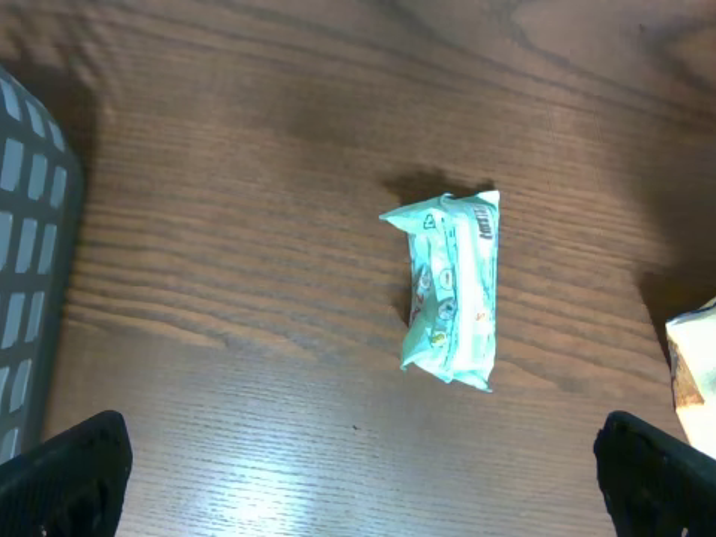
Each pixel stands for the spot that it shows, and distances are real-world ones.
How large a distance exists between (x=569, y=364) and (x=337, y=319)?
0.158m

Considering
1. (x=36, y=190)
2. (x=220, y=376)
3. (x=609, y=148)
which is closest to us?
(x=36, y=190)

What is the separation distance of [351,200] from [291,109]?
2.87 inches

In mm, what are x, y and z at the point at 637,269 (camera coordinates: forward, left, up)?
(330, -192, -1)

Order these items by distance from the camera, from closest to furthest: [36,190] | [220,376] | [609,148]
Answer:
[36,190] → [220,376] → [609,148]

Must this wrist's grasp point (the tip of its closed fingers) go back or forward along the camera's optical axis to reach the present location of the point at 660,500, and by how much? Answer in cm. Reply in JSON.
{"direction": "back", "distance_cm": 2.4}

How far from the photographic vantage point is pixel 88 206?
1.023 ft

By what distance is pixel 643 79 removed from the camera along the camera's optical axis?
0.339 m

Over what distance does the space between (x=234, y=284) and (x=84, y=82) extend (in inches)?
6.54

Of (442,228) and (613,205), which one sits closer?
(442,228)

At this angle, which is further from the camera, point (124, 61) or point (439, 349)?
point (124, 61)

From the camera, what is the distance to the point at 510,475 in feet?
1.039

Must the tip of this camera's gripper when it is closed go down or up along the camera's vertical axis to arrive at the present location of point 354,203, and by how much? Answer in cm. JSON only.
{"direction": "up", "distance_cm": 7.7}

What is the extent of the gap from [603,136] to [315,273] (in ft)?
0.723

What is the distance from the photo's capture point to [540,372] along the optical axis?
32.2 centimetres

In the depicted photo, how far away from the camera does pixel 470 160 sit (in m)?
0.328

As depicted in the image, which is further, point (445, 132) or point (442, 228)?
point (445, 132)

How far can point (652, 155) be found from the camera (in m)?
0.335

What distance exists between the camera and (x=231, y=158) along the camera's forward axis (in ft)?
1.046

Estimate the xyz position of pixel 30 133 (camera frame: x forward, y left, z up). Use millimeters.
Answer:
(234, 159, 66)

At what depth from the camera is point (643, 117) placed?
33.7 cm

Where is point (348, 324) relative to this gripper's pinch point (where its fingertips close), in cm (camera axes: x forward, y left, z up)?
(22.1, 0.6, -0.3)

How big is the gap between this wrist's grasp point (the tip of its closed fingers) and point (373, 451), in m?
0.233

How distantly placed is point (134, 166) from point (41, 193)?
0.234ft

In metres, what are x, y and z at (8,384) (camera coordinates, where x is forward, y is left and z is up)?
(0.247, 0.180, -0.060)

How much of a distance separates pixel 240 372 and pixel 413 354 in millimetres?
113

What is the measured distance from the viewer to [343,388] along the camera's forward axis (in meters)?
0.314
